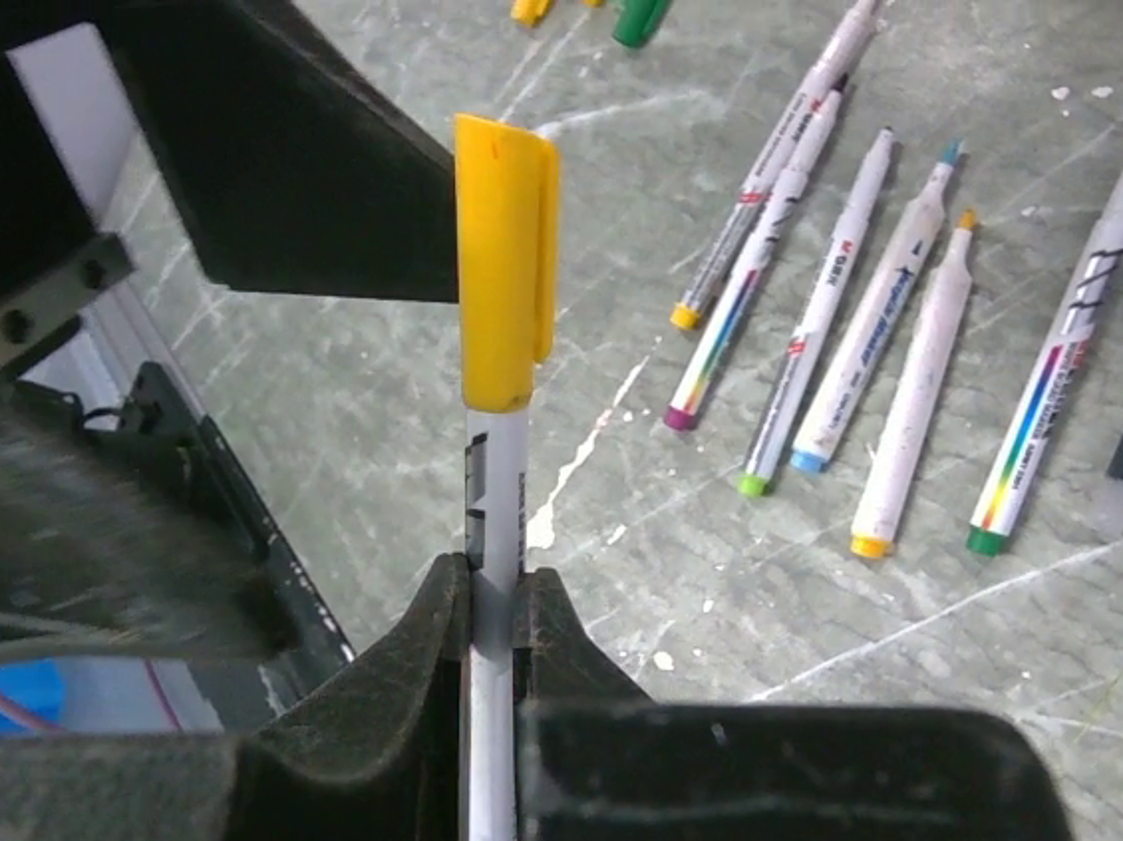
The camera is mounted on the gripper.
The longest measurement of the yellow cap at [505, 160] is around 4.0 cm.
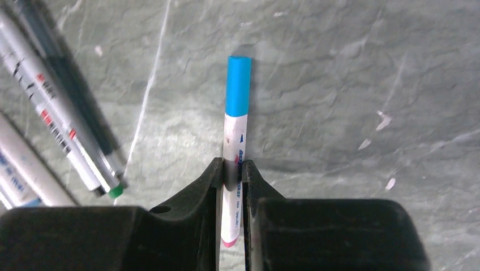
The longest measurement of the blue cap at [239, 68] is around 3.1 cm.
